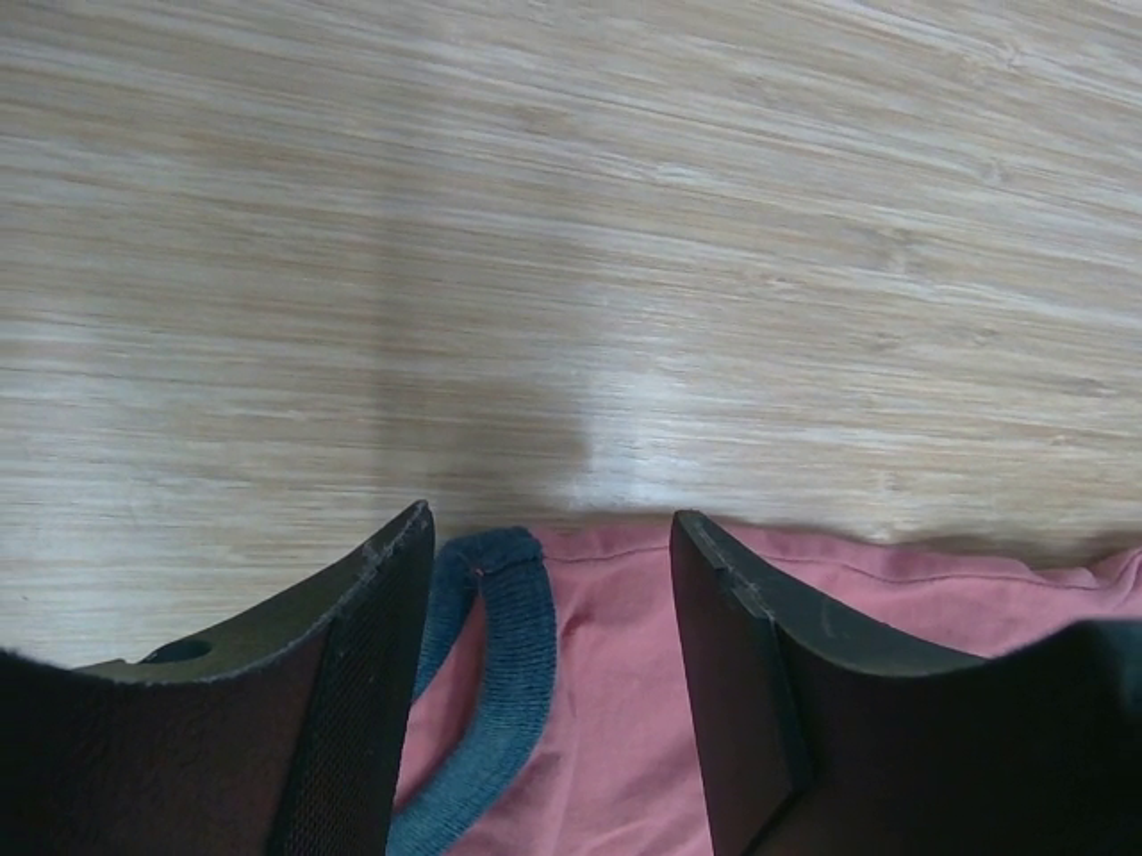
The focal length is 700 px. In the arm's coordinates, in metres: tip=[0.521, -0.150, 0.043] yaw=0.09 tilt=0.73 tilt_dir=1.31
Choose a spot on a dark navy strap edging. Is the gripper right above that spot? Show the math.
Dark navy strap edging: pixel (496, 562)
Where the gripper would land: (527, 486)
Error right in the image ≈ -0.012 m
Error up in the image ≈ -0.012 m
Image right, in the arm's axes = (cos(yaw), sin(yaw)) = (cos(0.09), sin(0.09)) = (0.996, 0.090)
Image up, in the arm's axes = (-sin(yaw), cos(yaw)) = (-0.090, 0.996)
Move = error right × image right + error up × image up = -0.012 × (0.996, 0.090) + (-0.012) × (-0.090, 0.996) = (-0.011, -0.013) m
New position = tip + move = (0.521, -0.150) + (-0.011, -0.013) = (0.510, -0.163) m
Distance to move = √((-0.011)² + (-0.013)²) = 0.017 m
Lined up (within 0.02 m)? 0.017 < 0.02, so yes
